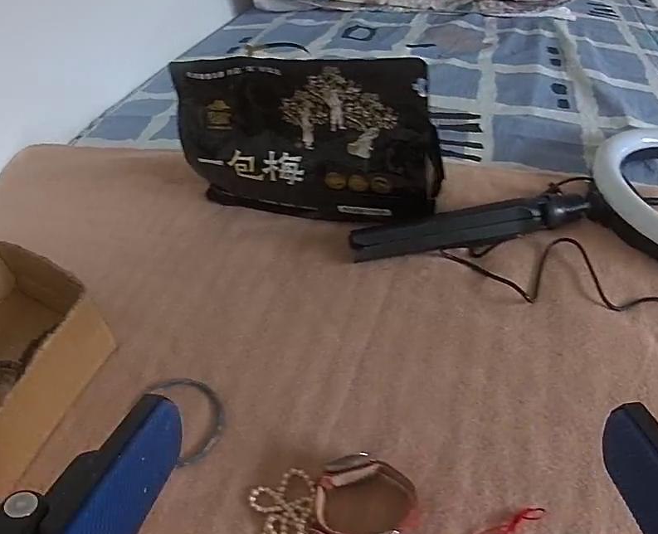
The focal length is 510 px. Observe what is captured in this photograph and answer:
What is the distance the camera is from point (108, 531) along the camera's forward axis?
0.076 metres

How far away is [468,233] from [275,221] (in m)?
0.177

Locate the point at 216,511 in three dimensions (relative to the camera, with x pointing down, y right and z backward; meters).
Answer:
(0.148, -0.071, -0.281)

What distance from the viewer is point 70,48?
0.676 meters

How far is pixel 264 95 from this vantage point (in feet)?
1.336

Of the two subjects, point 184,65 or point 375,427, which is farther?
point 184,65

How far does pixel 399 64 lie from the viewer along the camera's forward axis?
1.137 feet

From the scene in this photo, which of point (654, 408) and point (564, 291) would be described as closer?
point (654, 408)

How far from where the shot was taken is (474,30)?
845mm

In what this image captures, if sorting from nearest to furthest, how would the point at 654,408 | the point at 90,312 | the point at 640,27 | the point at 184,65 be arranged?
1. the point at 654,408
2. the point at 90,312
3. the point at 184,65
4. the point at 640,27

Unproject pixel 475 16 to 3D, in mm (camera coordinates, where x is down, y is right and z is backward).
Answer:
(-503, 282, -903)

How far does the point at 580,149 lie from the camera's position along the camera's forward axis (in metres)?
0.527

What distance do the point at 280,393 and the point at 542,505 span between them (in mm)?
183

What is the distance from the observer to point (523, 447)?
285mm

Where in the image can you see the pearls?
(293, 512)

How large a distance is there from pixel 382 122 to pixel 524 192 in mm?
166

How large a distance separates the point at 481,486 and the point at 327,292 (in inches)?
7.56

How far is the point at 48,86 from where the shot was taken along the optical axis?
655 mm
